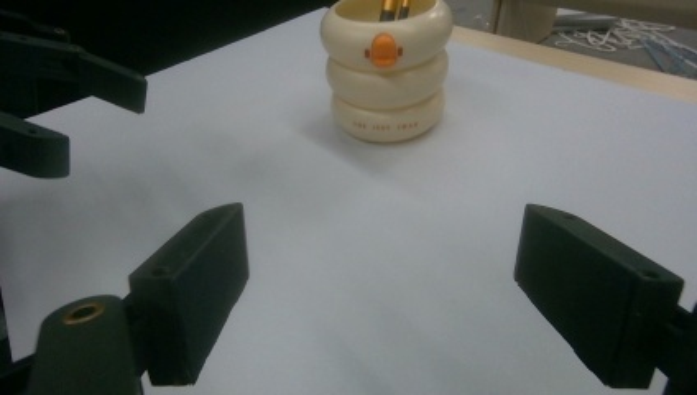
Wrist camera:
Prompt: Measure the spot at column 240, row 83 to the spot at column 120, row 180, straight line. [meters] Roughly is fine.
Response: 0.18 meters

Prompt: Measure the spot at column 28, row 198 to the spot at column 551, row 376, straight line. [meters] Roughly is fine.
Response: 0.40 meters

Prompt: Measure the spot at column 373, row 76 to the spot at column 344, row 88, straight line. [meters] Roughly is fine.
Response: 0.03 meters

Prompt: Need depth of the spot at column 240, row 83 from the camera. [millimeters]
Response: 420 millimeters

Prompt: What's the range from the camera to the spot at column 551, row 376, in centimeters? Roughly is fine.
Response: 17 centimeters

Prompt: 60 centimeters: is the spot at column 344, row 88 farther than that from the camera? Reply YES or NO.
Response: NO

